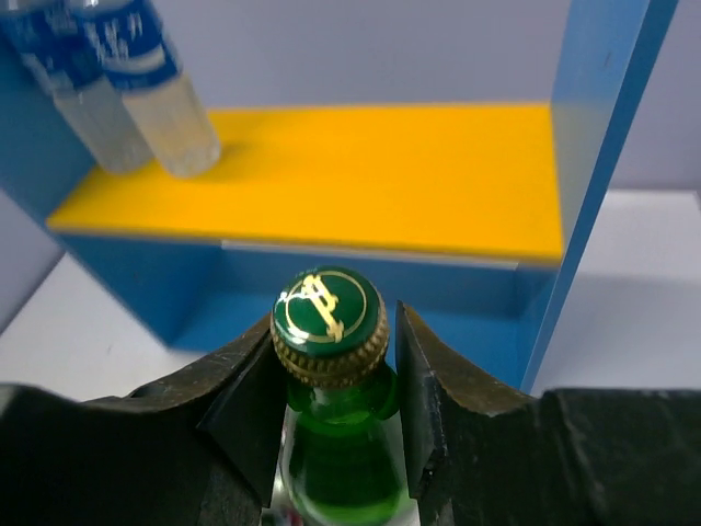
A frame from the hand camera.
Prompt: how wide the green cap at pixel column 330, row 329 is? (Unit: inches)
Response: about 1.2 in

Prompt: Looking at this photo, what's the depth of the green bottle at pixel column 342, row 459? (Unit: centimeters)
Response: about 13.1 cm

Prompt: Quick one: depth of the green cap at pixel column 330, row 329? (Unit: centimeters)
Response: about 10.5 cm

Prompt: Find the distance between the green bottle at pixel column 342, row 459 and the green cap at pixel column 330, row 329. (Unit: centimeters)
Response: about 5.1 cm

